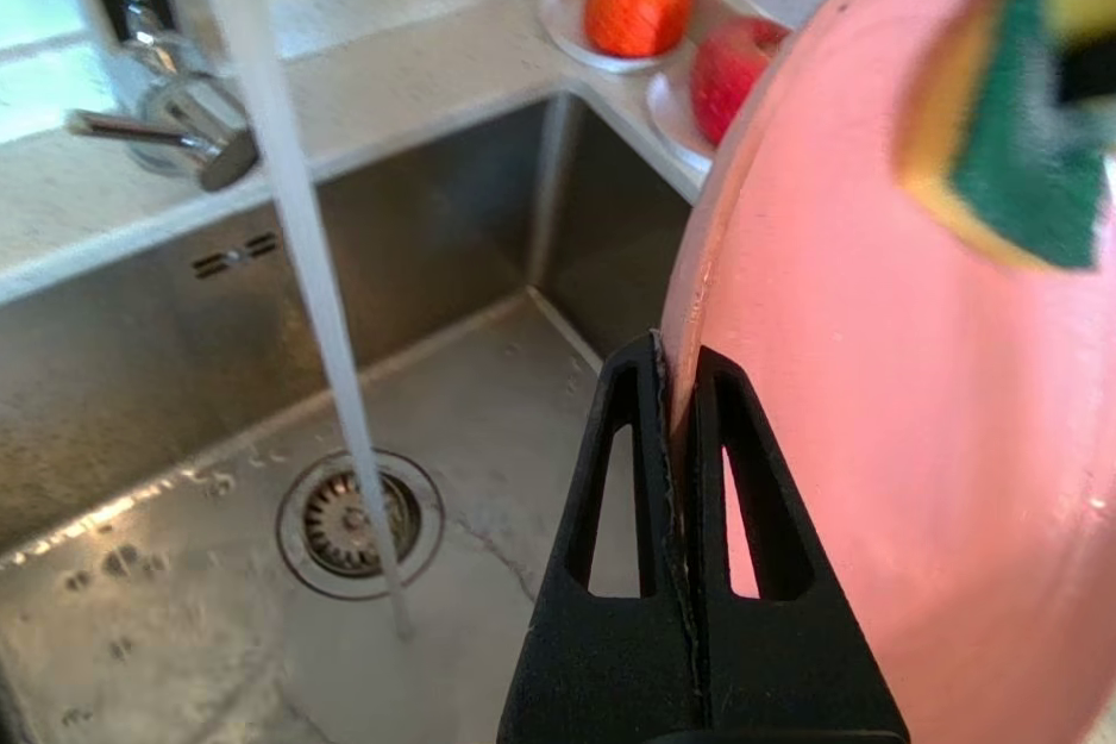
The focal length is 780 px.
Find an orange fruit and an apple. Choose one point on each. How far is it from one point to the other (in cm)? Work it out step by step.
Orange fruit: pixel (639, 7), depth ~ 53.0 cm
Apple: pixel (729, 70), depth ~ 49.4 cm
Offset in the image plane ~ 8.1 cm
Depth offset = 53.0 - 49.4 = 3.6 cm
Straight-line distance = sqrt(offset in the image plane**2 + depth offset**2) = sqrt(8.1**2 + 3.6**2) = 8.9 cm
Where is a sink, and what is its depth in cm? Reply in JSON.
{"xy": [185, 461], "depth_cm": 55.8}
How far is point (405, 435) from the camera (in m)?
0.60
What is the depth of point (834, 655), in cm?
8.1
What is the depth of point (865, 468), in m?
0.18
